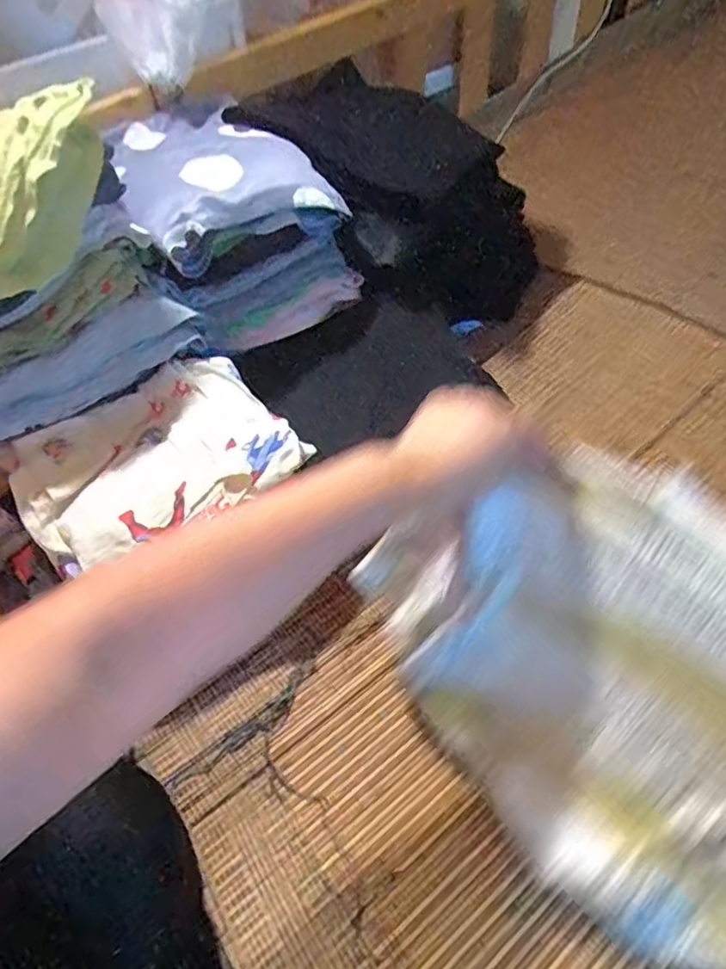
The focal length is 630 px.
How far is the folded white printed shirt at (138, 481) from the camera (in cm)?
53.1
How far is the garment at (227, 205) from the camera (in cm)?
64.2
